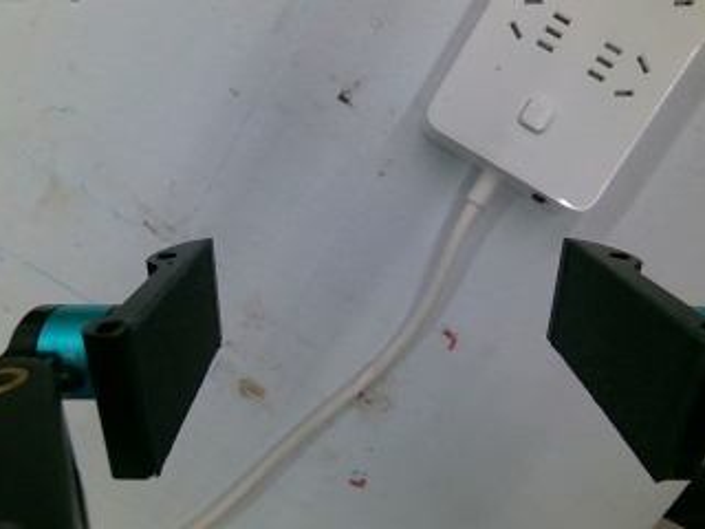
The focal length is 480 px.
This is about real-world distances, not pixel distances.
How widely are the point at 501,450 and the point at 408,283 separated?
10.3cm

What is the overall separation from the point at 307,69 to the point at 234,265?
0.109 m

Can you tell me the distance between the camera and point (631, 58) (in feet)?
0.670

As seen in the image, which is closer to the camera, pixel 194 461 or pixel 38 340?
pixel 38 340

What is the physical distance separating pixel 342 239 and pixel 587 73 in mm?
134

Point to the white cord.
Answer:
[417, 320]

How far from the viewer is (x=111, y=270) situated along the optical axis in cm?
26.5

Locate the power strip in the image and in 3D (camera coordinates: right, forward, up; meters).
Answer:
(571, 100), at (0.095, 0.208, 0.071)

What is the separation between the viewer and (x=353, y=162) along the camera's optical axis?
0.247 metres

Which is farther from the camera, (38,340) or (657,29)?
(657,29)

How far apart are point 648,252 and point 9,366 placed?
10.33 inches

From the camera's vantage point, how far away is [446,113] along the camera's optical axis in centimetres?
21.3

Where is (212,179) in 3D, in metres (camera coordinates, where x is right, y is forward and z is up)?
(-0.075, 0.254, 0.045)

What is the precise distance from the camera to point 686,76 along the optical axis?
0.753 feet

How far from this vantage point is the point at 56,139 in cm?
26.0

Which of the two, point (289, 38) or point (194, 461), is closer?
point (289, 38)

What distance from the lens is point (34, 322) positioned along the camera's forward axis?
0.080 m

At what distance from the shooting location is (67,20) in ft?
0.827

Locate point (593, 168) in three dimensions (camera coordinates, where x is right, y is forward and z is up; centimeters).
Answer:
(10.5, 21.0, 4.2)
